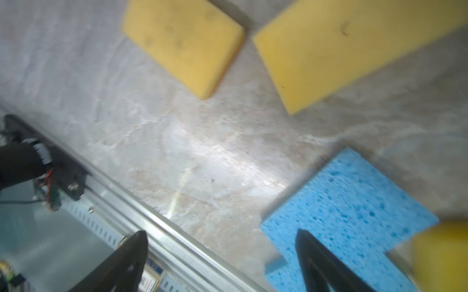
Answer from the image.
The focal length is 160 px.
distance from fingertips to the yellow sponge at 329,41?
(A) 146 mm
(B) 78 mm
(A)
